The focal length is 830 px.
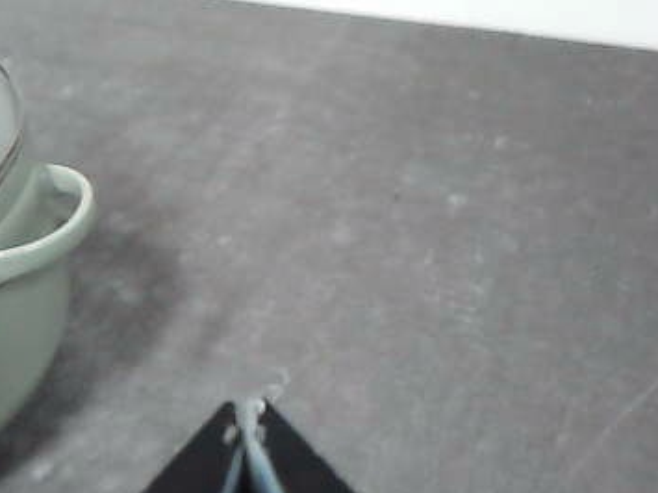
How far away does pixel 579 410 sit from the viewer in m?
0.426

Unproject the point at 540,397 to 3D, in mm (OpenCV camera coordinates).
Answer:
(105, 76, 431)

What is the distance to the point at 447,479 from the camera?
0.389 metres

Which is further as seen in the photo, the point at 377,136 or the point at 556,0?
the point at 556,0

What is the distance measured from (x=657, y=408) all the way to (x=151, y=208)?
0.322 meters

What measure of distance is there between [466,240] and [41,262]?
29.0 centimetres

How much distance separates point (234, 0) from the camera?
834 millimetres

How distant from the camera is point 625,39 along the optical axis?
0.762 metres

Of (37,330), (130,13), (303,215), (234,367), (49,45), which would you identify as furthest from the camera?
(130,13)

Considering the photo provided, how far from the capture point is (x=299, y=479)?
101 millimetres

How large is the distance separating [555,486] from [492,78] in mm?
402

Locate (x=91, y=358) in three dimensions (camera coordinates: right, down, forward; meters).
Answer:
(-0.128, 0.061, 0.439)

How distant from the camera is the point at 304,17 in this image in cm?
80.2

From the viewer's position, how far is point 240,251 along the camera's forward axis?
20.40 inches

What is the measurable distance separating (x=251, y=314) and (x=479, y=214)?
0.174m

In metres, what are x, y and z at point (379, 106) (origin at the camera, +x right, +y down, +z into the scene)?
(0.039, -0.110, 0.667)

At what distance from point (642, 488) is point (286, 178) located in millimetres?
300

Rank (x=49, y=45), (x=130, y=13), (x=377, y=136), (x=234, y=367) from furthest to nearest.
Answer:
(x=130, y=13) → (x=49, y=45) → (x=377, y=136) → (x=234, y=367)

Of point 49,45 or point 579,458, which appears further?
point 49,45

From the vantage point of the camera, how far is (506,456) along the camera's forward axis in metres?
0.401

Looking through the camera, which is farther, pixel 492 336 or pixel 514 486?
pixel 492 336

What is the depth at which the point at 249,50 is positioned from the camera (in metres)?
0.743

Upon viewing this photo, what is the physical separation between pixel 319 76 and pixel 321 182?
158 mm
